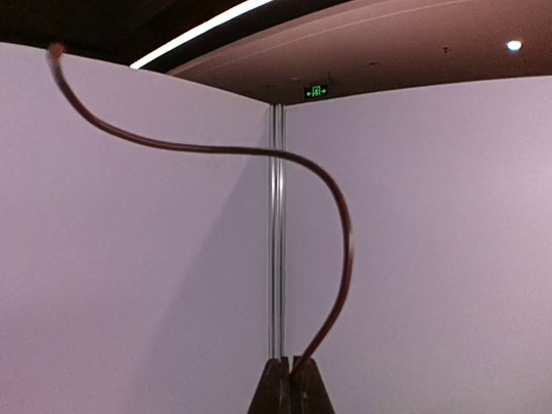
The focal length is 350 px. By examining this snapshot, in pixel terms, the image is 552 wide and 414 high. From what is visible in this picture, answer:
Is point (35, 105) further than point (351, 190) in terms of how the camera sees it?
No

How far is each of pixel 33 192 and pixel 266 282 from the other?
58.7 centimetres

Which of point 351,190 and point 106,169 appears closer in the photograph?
point 106,169

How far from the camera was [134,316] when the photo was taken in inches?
23.43

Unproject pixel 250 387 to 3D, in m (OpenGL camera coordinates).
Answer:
(-0.069, -0.474, -0.832)

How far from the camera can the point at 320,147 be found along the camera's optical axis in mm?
800

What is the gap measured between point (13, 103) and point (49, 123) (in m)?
0.069

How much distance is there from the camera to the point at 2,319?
410 millimetres

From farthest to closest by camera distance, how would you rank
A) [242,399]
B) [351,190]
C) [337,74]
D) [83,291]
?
[337,74] → [242,399] → [351,190] → [83,291]

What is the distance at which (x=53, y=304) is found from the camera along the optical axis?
0.479 m

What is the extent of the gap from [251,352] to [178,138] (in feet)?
1.795

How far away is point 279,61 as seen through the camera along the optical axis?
3.195m

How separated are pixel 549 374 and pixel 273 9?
2.987m

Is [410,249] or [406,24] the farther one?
[406,24]

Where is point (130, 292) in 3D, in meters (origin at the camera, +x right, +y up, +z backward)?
(-0.267, -0.158, -0.590)

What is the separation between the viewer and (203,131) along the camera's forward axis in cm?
70.7

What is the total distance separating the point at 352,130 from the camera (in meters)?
0.746

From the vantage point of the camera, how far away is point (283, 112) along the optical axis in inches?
34.09

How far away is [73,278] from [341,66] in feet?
10.745

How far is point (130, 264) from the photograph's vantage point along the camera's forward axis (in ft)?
1.939

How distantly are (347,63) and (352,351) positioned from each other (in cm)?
299.3

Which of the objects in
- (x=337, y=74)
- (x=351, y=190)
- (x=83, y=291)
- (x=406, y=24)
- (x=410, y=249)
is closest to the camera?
(x=83, y=291)

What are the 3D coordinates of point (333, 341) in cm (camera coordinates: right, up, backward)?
(13.6, -32.3, -78.5)
